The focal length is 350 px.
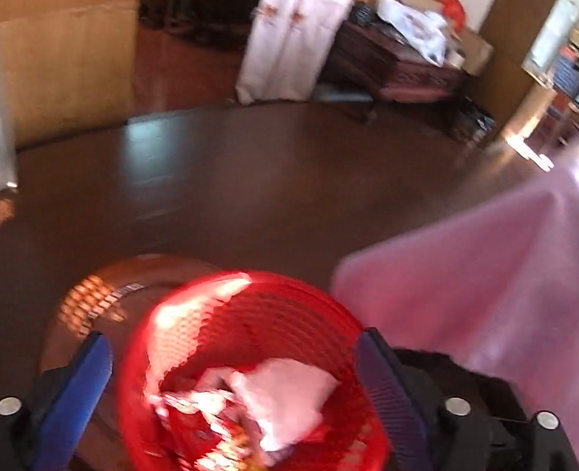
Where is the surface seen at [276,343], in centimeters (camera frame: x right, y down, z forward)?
(-1.0, 10.6, 33.3)

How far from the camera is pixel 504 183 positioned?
2015 millimetres

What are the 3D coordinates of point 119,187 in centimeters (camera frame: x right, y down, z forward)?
(-54.6, -15.8, 103.0)

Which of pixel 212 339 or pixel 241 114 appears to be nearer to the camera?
pixel 212 339

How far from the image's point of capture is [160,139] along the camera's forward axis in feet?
4.147

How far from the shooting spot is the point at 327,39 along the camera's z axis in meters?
1.617

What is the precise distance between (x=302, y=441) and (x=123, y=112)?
145.8 centimetres

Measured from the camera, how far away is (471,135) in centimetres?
203.2

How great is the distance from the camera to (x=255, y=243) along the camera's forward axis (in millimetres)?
1067

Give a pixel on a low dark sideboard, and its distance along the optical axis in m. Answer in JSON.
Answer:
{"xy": [398, 58], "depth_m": 1.448}

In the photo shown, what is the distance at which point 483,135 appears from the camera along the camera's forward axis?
2059 millimetres

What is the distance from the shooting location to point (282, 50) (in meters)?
1.574

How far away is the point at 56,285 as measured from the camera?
2.420 feet

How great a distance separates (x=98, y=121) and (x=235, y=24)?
1784 millimetres

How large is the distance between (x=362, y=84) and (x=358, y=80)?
37 mm

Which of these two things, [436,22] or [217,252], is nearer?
[217,252]

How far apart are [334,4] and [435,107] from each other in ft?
3.761

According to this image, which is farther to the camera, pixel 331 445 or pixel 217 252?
pixel 217 252
